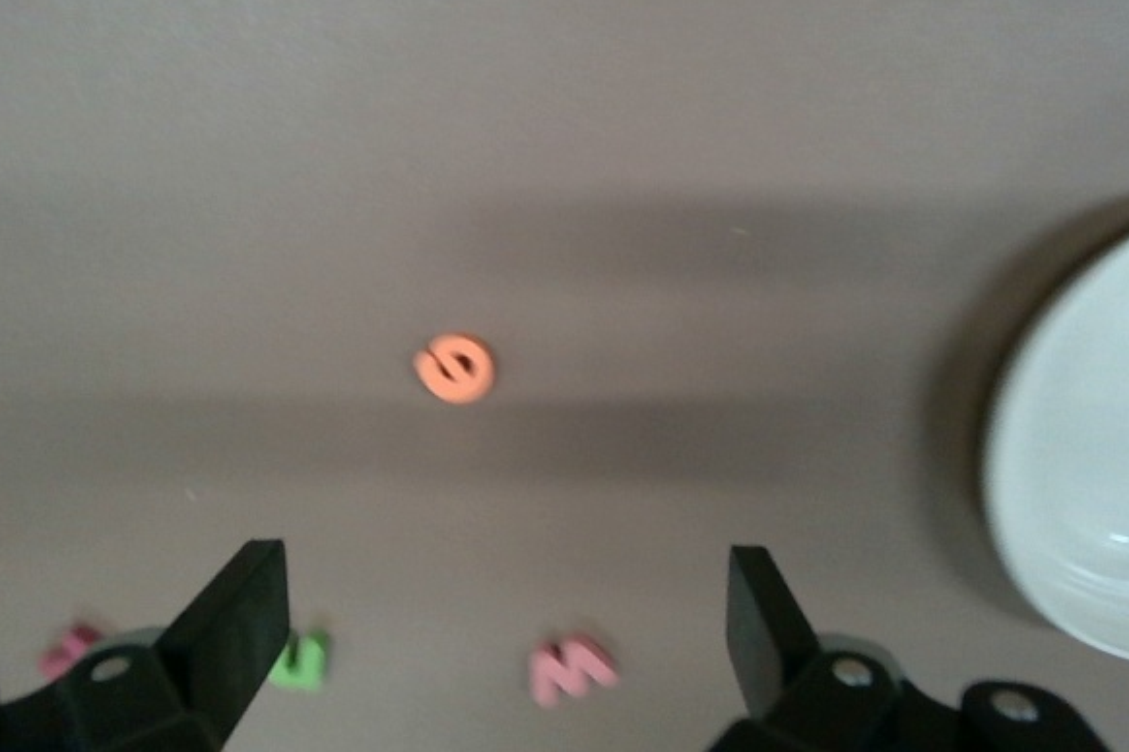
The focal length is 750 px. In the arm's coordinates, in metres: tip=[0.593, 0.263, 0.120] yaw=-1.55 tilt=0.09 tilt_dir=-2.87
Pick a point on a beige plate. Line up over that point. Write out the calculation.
Beige plate: pixel (1102, 462)
Going straight down, the gripper lands at: (524, 375)
Gap right in the picture ~ 0.232 m
Gap up in the picture ~ -0.040 m
Picture right, in the arm's axes = (cos(yaw), sin(yaw)) = (cos(-1.55), sin(-1.55)) = (0.021, -1.000)
Picture up, in the arm's axes = (-sin(yaw), cos(yaw)) = (1.000, 0.021)
Move = gap right * picture right + gap up * picture up = 0.232 * (0.021, -1.000) + (-0.040) * (1.000, 0.021) = (-0.035, -0.233) m
Target = tip + move = (0.593, 0.263) + (-0.035, -0.233) = (0.558, 0.030) m
Length of the move = sqrt((-0.035)**2 + (-0.233)**2) = 0.236 m
Lined up already (within 0.02 m)? 0.236 >= 0.02, so no
